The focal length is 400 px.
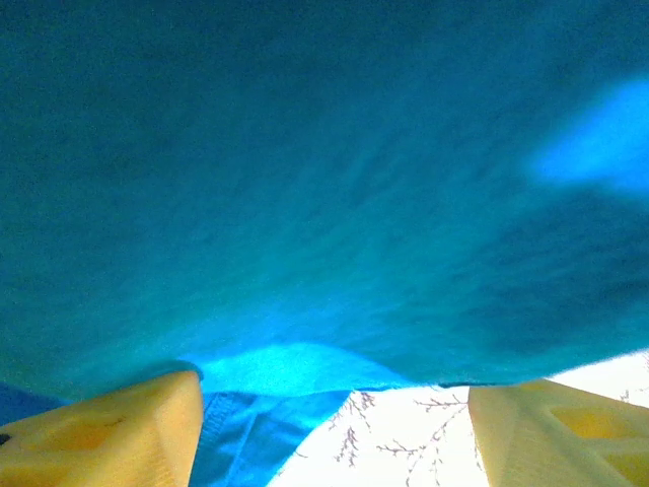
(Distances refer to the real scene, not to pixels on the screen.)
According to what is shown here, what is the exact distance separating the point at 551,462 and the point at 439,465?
159 millimetres

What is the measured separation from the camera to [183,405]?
8.4 centimetres

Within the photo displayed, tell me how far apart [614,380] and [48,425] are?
1.095 feet

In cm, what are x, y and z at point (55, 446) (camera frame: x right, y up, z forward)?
(-4.5, -3.3, 6.4)

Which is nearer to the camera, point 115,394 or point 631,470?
point 631,470

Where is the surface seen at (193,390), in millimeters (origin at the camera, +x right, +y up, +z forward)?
(-31, -33, 89)

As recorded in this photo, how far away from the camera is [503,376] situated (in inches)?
3.15

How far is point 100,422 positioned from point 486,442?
0.078 m

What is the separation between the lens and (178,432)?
0.268 feet

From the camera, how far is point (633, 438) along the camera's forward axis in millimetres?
60

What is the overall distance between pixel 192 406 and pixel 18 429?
0.032m

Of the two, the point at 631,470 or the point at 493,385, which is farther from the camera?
the point at 493,385

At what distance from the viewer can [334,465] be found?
179 mm

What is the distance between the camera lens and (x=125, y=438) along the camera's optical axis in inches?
2.50

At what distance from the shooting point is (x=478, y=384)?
0.087 metres

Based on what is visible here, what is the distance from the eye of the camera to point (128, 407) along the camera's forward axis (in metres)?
0.073

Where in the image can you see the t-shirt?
[304, 203]
